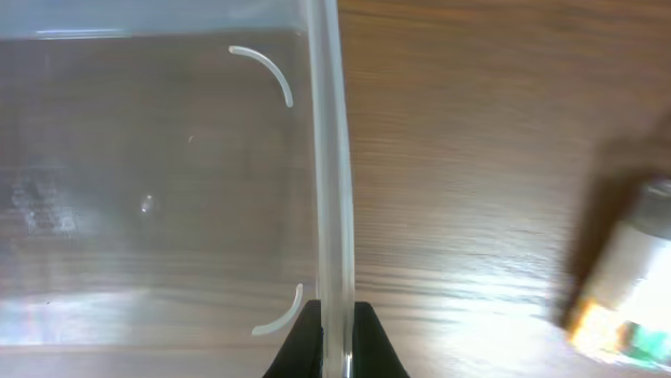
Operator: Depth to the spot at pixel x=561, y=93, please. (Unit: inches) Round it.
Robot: 7
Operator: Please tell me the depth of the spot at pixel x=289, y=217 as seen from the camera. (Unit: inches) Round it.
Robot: 7
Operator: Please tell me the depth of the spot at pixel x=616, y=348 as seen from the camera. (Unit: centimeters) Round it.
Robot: 20
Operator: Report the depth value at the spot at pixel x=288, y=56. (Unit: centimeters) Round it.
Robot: 16
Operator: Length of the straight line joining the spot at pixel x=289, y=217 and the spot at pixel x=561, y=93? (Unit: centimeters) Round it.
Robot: 15
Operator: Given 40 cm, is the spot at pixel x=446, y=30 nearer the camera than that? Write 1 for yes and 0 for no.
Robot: 1
